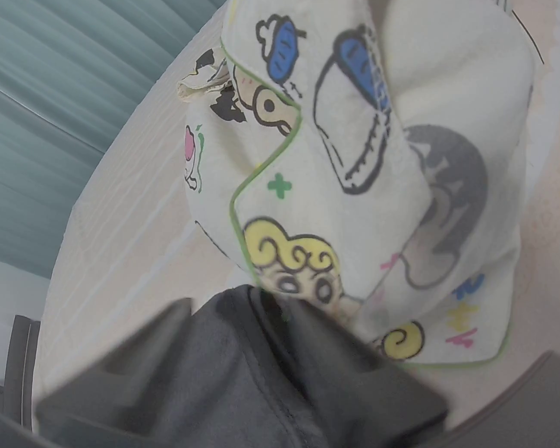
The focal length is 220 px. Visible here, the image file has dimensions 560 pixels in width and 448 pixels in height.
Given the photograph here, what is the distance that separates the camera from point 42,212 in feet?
3.673

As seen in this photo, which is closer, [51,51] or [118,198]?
[118,198]

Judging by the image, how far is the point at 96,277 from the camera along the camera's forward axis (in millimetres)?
295

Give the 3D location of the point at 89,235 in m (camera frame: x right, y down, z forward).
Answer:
(-0.453, 0.047, 0.422)

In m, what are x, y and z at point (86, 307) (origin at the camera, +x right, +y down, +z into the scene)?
(-0.309, 0.156, 0.282)

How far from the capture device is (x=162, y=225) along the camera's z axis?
0.733 ft

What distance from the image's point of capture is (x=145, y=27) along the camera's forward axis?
0.785 metres

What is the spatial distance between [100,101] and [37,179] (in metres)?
0.763

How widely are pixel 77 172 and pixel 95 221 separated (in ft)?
3.903

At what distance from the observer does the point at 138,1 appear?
66.2 centimetres

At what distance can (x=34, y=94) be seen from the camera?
651 mm

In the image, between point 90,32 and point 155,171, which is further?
point 90,32

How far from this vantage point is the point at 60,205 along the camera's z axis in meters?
1.175

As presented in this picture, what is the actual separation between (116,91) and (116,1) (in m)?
0.531

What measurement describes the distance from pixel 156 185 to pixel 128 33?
1.254m

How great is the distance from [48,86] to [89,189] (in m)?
0.785

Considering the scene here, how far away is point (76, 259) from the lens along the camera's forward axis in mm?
433

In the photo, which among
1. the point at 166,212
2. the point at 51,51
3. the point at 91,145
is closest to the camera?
the point at 166,212

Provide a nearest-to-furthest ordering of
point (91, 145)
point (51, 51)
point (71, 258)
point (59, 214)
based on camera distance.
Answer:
point (71, 258) < point (51, 51) < point (91, 145) < point (59, 214)

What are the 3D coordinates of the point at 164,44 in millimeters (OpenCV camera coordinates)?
(-624, -1014, 902)

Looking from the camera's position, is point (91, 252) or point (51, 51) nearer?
point (91, 252)

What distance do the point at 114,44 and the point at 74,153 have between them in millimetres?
753

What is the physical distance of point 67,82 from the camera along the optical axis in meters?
0.734
